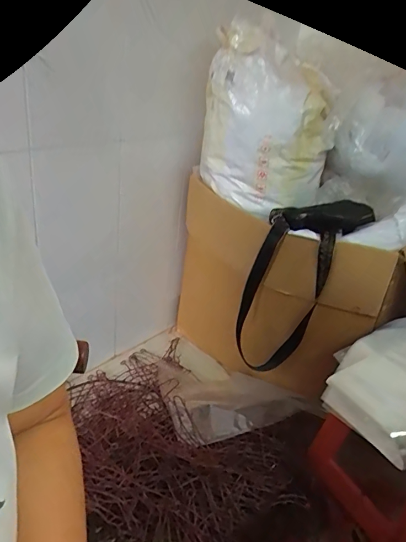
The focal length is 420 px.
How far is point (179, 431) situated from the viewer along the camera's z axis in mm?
1068

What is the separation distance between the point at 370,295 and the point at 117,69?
934 millimetres

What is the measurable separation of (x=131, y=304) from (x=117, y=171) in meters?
0.45

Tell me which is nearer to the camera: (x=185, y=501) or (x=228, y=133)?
(x=185, y=501)

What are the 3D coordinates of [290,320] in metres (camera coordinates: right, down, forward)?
(0.234, 0.132, 1.132)

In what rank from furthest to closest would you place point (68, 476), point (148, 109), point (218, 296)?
point (218, 296) → point (148, 109) → point (68, 476)

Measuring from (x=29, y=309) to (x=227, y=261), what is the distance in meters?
0.98

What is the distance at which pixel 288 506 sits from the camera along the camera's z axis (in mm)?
981

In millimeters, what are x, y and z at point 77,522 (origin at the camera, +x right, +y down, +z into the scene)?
(-88, 177, 298)

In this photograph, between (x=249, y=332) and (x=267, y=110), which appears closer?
(x=267, y=110)

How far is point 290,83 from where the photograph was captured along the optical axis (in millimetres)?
949

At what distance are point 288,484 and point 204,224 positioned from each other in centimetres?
74.6

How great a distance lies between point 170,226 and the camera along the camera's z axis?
1.39 metres

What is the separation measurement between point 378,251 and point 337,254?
0.09 meters

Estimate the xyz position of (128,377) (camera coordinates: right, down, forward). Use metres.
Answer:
(-0.249, 0.358, 1.423)

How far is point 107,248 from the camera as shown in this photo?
1445 millimetres

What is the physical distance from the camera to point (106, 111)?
1280mm

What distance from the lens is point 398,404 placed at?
804mm

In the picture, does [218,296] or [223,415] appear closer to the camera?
[223,415]

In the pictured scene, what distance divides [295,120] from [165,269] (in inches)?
26.01

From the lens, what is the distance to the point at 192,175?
1.29 metres

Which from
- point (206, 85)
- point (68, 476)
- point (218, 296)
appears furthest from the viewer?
point (218, 296)

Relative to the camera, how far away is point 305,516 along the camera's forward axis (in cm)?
97.0
